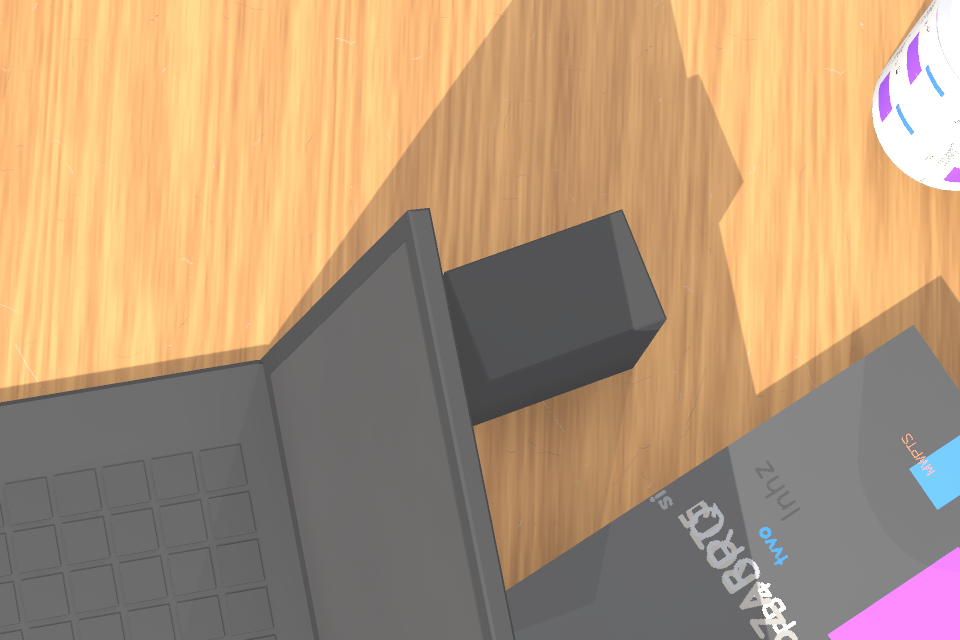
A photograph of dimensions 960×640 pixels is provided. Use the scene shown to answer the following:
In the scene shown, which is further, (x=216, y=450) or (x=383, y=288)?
(x=216, y=450)

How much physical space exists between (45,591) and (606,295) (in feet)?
0.798

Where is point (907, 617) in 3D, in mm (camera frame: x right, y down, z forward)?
(166, 115, 1389)

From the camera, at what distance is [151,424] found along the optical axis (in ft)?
4.575

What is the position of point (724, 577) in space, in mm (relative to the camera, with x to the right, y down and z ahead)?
(94, 99, 1385)

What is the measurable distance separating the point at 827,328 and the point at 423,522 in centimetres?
26.8

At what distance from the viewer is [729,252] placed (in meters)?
1.450

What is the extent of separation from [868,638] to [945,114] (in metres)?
0.205

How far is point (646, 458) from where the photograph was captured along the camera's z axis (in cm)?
142.6

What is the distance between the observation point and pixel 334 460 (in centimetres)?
133.0

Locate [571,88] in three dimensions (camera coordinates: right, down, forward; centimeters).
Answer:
(3.7, -9.4, 145.9)

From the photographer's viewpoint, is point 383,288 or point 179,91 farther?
point 179,91

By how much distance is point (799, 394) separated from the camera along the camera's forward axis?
1.439m

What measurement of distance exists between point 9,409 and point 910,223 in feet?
1.221

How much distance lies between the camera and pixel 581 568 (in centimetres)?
138.0

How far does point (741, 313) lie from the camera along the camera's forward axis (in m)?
1.444

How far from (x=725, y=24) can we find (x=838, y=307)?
126 millimetres

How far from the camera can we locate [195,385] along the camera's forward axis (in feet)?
4.594

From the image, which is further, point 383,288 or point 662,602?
point 662,602

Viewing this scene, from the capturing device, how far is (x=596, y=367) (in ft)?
4.584

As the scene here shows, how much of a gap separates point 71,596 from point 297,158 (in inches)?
7.89
